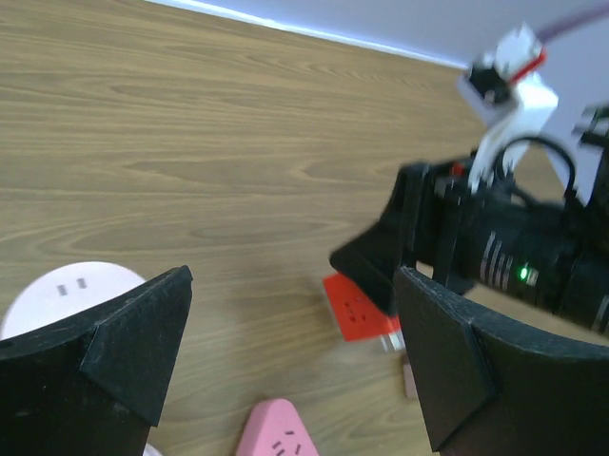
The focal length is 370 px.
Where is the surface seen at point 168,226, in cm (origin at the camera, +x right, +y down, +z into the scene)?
(-12.8, -0.6, 34.3)

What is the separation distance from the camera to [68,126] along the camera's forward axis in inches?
13.40

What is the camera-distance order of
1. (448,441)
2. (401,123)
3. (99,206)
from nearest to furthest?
(448,441) → (99,206) → (401,123)

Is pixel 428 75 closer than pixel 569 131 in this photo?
Yes

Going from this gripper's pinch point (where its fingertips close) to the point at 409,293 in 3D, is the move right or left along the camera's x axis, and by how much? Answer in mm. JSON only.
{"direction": "right", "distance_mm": 42}

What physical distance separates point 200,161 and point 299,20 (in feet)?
1.002

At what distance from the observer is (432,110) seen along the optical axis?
60.5 cm

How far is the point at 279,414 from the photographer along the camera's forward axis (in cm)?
28.7

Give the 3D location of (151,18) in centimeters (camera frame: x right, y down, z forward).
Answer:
(-18.4, -25.4, 43.6)

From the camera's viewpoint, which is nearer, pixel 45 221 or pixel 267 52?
pixel 45 221

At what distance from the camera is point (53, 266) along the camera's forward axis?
0.291 metres

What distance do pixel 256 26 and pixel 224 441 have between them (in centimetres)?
49.8

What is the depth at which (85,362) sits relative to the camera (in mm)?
81

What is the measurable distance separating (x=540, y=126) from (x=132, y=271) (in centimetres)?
31.3

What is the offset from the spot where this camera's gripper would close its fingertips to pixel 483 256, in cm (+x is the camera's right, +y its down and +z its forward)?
(10.4, -0.4, 5.7)

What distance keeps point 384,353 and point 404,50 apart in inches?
20.54

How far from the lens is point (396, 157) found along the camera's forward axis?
1.703 ft

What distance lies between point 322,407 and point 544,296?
22.2 cm

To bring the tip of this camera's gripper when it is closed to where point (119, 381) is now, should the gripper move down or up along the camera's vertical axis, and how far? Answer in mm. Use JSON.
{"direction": "down", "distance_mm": 22}

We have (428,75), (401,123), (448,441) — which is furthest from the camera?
(428,75)

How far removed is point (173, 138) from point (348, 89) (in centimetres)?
27.3

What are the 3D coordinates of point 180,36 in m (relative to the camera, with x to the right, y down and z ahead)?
(-0.152, -0.236, 0.442)

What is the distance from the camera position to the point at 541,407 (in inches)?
2.29

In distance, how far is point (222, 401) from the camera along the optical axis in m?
0.304

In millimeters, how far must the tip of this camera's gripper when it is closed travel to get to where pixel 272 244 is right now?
234

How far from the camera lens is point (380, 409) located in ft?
1.178

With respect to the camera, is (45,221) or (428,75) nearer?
(45,221)
